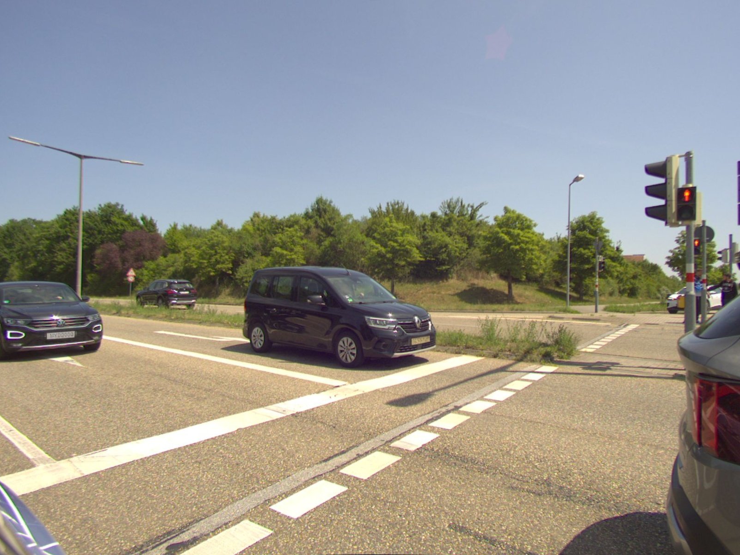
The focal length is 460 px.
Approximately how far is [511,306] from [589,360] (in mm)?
21329

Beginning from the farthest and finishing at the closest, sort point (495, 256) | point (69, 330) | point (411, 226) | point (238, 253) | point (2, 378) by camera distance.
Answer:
point (238, 253)
point (411, 226)
point (495, 256)
point (69, 330)
point (2, 378)

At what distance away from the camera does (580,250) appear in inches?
1504

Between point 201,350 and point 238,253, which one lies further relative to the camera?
point 238,253

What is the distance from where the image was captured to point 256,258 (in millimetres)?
44171

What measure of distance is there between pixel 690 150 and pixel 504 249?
26893mm

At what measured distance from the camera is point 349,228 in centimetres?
3944

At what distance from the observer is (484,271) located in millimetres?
36760

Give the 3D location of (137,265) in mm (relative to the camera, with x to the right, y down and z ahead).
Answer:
(-28571, -1408, 57253)

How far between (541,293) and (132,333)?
112 feet

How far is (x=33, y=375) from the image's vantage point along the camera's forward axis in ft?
24.7

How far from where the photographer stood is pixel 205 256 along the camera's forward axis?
43.7 meters

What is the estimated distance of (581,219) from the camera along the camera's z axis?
4069 cm

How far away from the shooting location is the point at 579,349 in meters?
8.98

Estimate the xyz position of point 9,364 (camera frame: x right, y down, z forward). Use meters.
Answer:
(-6.69, 1.57, 8.71)

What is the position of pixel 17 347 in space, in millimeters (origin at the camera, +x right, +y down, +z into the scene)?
(-6864, 1331, 9123)

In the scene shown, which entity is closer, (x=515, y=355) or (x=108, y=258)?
(x=515, y=355)

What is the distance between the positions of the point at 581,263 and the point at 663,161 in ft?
113

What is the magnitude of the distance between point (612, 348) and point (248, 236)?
42.1 metres

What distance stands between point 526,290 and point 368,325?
3472 centimetres

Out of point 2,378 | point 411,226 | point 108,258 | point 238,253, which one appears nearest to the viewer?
point 2,378

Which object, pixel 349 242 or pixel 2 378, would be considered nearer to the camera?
pixel 2 378

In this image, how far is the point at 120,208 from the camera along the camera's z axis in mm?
69231
